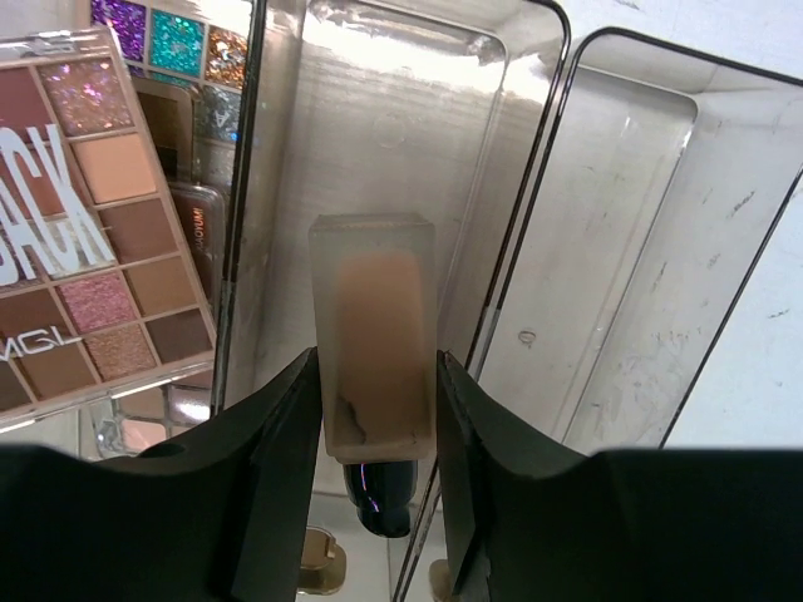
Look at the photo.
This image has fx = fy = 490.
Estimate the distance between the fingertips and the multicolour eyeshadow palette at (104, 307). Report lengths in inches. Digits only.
3.4

